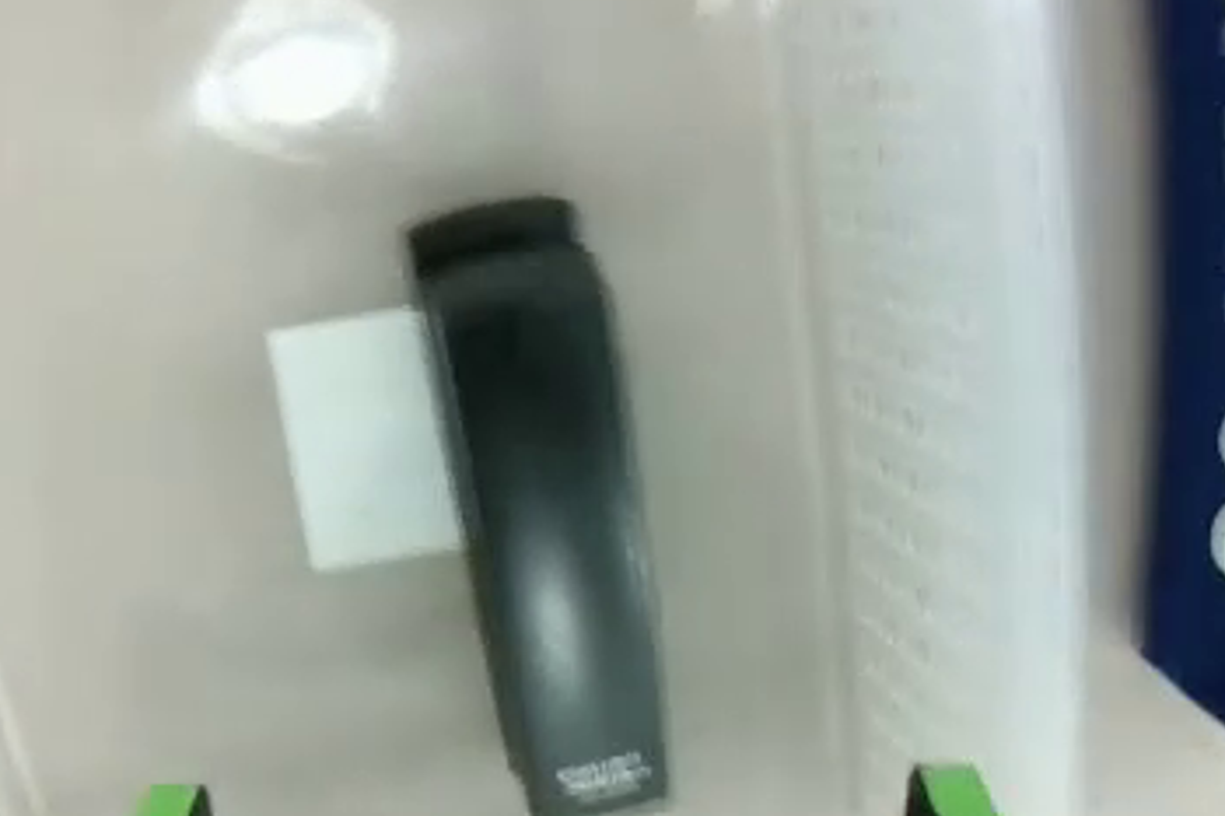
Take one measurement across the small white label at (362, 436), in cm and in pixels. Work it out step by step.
Actual size ≈ 5.0 cm
Edge pixels: (342, 321), (386, 562)
Size in the image = √((386 − 342)² + (562 − 321)²) = 245 px
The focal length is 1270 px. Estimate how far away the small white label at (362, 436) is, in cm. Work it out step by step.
Depth = focal length × actual size / size in the image = 1270 × 5.0 / 245 = 25.9 cm
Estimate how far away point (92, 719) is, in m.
0.258
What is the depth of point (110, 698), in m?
0.257
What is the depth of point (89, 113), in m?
0.225
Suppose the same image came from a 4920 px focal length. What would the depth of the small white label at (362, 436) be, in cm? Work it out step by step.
Depth = focal length × actual size / size in the image = 4920 × 5.0 / 245 = 100.4 cm
